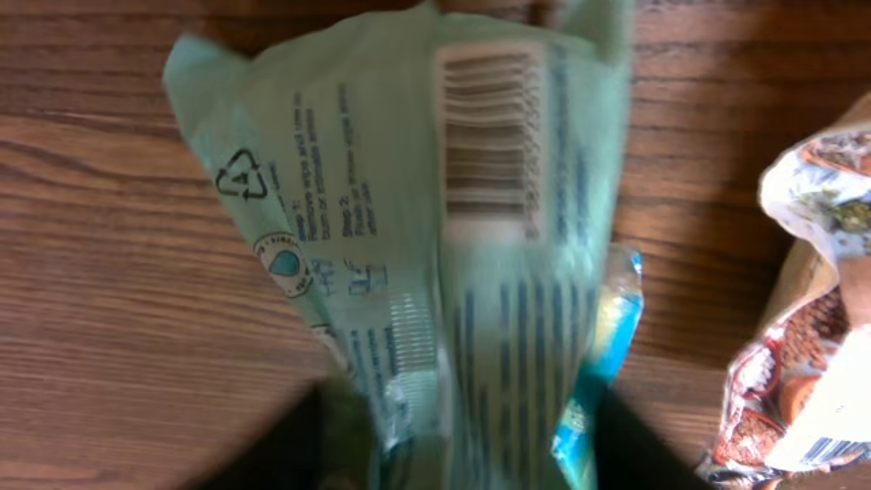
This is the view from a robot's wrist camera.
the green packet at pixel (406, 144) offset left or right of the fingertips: Left: 0.4 cm.
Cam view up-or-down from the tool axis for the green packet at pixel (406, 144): Up.
